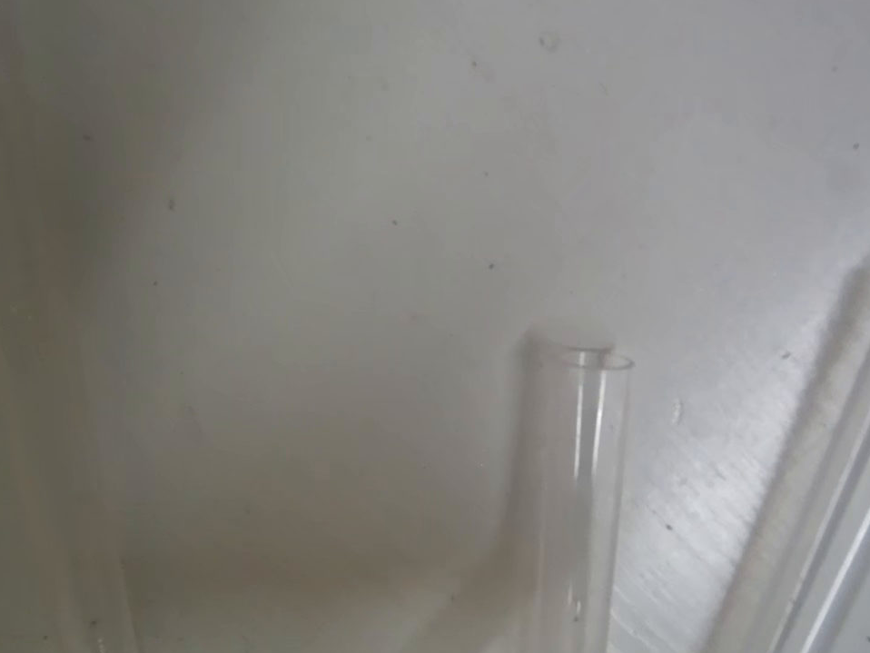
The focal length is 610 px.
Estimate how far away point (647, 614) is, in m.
0.128
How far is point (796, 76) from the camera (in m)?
0.105
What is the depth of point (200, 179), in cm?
11.5
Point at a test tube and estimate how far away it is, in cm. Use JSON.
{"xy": [573, 402], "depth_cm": 11.9}
